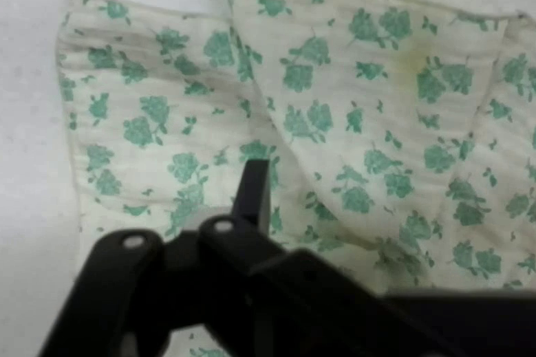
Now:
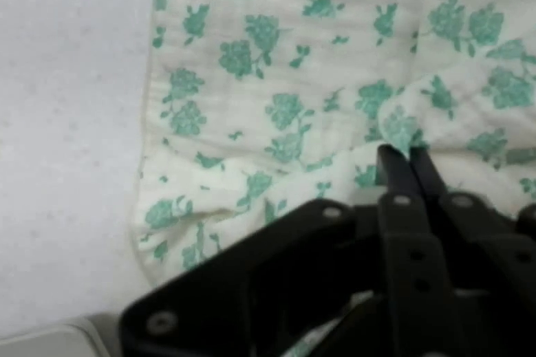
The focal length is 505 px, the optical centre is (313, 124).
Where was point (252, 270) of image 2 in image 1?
on the gripper
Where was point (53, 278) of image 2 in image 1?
out of view
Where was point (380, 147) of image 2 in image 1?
moved
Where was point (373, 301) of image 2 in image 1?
on the gripper
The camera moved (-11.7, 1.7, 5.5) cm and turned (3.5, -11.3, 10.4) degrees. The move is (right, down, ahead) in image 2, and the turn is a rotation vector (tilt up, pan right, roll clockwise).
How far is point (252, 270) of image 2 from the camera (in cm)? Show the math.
Match in image 1: it moves with the camera, so can't triangulate
Estimated depth ~ 9.8 cm
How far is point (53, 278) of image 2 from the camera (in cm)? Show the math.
Match in image 1: out of view, so can't triangulate
Estimated depth ~ 22.9 cm
